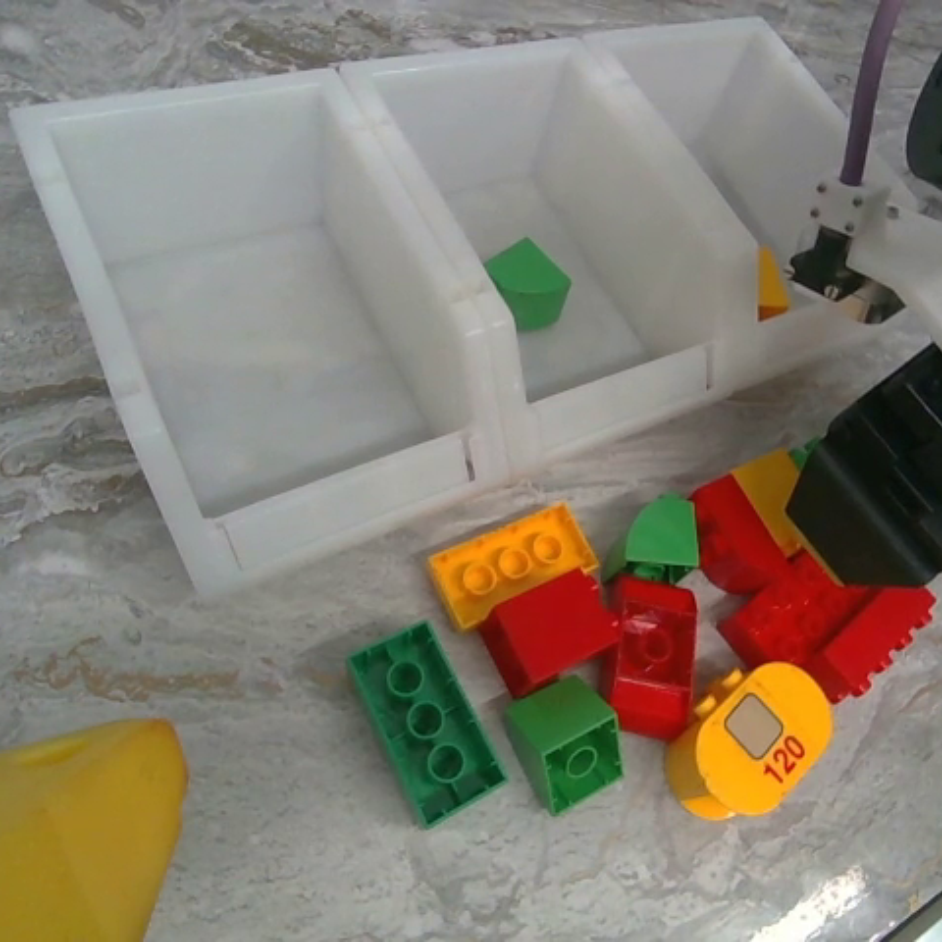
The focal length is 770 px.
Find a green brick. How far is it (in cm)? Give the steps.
Location: (432, 736)
Endpoints: (385, 643), (465, 804)
Span in pixels = sqrt((465 - 385)^2 + (804 - 643)^2) = 180 px
Actual span ≈ 6.2 cm
Depth = focal length * actual span / span in pixels = 770 * 6.2 / 180 = 26.5 cm
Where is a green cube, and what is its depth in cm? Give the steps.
Location: (528, 279)
Endpoints: (511, 245), (554, 322)
Span in pixels = sqrt((554 - 511)^2 + (322 - 245)^2) = 88 px
Actual span ≈ 4.1 cm
Depth = focal length * actual span / span in pixels = 770 * 4.1 / 88 = 35.9 cm
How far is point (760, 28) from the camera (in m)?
0.410
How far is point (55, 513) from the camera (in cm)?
28.5
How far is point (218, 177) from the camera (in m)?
0.319
